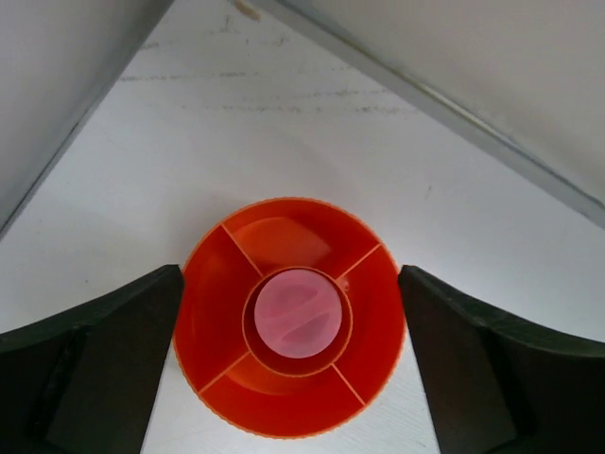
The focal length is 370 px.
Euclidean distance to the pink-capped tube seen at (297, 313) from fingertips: 5.4 cm
